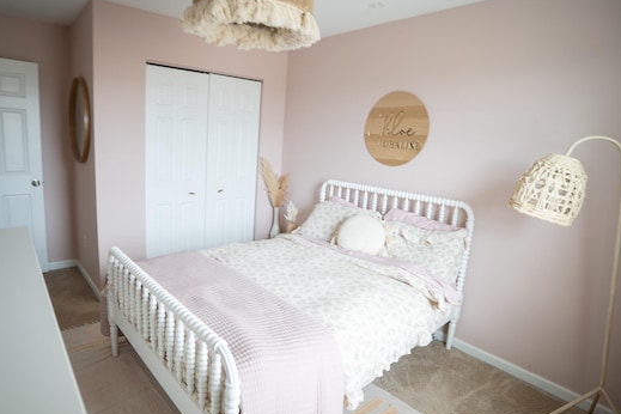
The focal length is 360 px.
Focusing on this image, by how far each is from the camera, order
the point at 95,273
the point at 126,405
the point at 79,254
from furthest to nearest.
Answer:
1. the point at 79,254
2. the point at 95,273
3. the point at 126,405

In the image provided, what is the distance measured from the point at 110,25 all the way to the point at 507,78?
9.72ft

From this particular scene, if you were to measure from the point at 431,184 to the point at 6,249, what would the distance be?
8.90 feet

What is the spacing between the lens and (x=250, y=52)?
3651 mm

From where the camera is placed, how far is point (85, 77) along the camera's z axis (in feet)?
9.57

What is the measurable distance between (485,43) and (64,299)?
3964 mm

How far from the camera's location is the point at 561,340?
2384 mm

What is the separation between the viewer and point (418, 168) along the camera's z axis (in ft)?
9.74

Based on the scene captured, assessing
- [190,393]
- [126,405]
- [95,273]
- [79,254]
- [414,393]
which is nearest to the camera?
[190,393]

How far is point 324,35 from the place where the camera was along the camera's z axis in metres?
3.49

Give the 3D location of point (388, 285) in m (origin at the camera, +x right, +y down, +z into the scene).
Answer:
(0.48, 0.49, 2.29)

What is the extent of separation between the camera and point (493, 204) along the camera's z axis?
8.55 feet

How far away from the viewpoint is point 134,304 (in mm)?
1980

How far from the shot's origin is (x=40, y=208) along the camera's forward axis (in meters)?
3.48

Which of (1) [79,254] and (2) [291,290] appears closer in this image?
(2) [291,290]

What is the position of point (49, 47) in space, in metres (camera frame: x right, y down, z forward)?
(-2.57, -1.57, 3.33)

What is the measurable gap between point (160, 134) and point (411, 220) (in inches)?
90.7

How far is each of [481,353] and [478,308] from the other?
1.09 feet

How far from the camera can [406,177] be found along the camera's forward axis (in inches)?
120

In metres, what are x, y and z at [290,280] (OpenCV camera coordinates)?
(-0.13, 0.47, 2.27)

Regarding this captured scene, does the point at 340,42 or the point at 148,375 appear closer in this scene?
the point at 148,375

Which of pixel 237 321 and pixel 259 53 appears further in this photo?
pixel 259 53

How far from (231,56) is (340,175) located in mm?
1598
